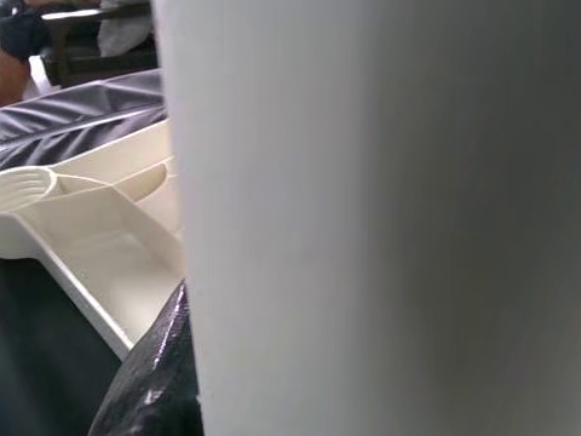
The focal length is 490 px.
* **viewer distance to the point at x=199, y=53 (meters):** 0.053
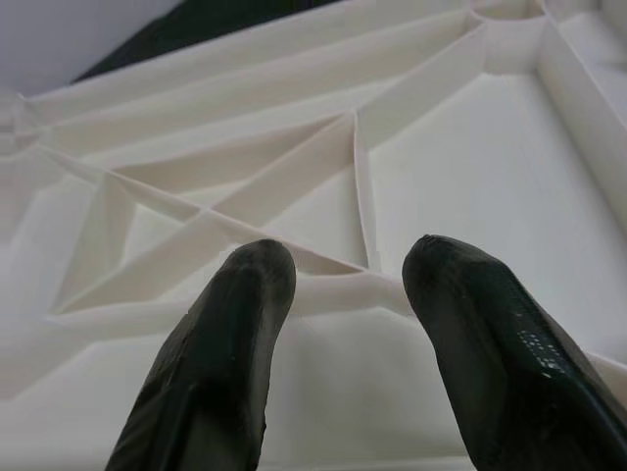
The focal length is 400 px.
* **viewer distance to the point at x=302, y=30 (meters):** 0.227
